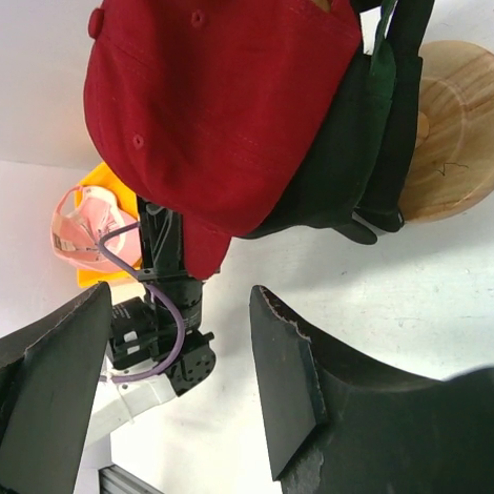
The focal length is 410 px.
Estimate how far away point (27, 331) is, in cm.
9.7
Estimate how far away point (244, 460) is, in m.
0.563
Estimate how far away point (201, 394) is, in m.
0.652
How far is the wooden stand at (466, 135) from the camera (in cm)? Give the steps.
True size: about 12.8 cm
Edges: (456, 213), (479, 48)
Size in the image = sqrt((479 - 456)^2 + (213 - 48)^2) = 167 px
Depth = focal length * true size / size in the image = 410 * 12.8 / 167 = 31.4 cm
